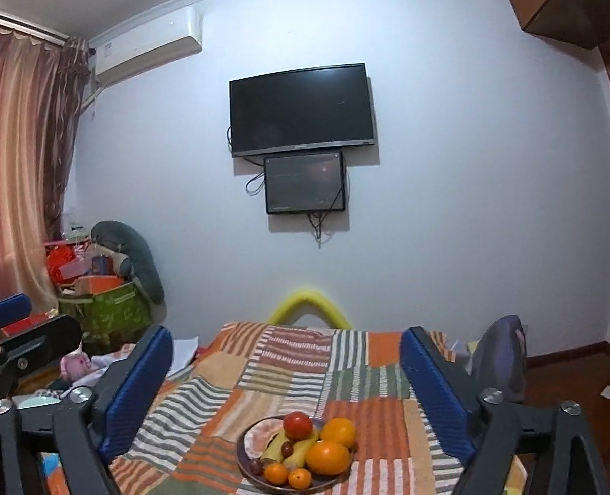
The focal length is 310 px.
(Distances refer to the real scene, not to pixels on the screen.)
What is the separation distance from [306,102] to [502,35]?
50.38 inches

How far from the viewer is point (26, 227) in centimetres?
129.9

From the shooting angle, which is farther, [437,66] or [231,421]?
[437,66]

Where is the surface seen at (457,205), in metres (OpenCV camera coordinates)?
(0.761, -0.207, 1.424)

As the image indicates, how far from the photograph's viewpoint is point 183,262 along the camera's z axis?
67.58 inches

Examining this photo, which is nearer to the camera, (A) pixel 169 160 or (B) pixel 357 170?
(B) pixel 357 170

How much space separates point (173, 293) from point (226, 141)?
3.098 ft

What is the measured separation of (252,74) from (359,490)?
1.792 metres

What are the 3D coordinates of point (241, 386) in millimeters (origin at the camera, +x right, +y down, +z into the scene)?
(-145, 324, 670)

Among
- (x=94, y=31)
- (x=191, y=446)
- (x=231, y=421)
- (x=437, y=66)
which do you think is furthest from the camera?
(x=94, y=31)

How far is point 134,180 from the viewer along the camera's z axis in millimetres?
1719

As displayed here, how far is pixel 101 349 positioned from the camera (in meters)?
1.355

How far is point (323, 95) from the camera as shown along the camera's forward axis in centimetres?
140.6

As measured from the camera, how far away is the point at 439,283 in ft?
4.874

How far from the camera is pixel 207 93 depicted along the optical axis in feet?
5.173

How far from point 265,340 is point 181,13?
1.882 meters

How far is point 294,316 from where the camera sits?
1623 mm

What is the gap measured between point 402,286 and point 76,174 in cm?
231.1

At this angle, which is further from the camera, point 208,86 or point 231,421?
point 208,86

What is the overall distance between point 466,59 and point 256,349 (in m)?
1.710

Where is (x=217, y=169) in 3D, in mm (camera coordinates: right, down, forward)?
(-471, -423, 1618)

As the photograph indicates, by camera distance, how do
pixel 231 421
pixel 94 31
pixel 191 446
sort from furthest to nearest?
pixel 94 31, pixel 231 421, pixel 191 446

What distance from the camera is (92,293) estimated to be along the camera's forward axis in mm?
1344
